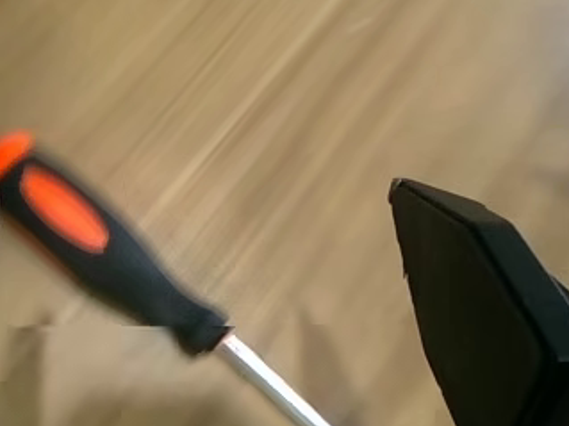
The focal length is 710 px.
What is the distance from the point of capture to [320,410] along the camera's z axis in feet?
0.732

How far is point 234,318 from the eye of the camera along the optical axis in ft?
0.749

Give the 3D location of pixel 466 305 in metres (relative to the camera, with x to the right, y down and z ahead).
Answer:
(0.026, 0.013, 0.107)

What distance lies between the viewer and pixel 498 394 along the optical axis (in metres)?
0.097

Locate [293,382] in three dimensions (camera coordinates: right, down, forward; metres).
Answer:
(0.002, 0.053, 0.224)

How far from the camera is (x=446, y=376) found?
114mm

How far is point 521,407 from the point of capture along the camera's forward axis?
0.299ft

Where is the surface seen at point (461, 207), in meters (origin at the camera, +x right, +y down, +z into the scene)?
(0.028, -0.001, 0.118)

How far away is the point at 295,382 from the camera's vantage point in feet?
0.736

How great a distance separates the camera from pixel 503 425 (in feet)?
0.314

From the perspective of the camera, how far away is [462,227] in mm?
110

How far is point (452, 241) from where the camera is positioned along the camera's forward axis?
0.371 ft
